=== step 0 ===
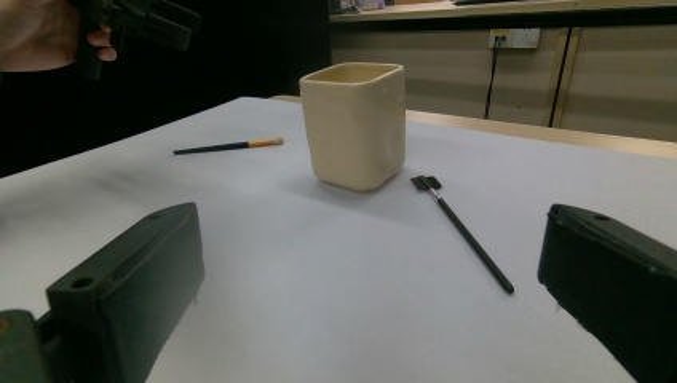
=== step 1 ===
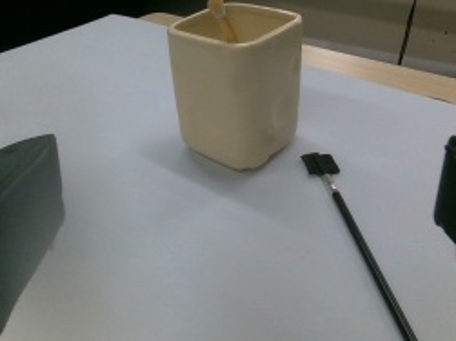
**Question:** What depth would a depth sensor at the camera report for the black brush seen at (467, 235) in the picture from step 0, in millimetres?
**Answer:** approximately 273 millimetres

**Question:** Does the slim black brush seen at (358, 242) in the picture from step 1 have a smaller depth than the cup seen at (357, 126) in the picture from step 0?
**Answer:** yes

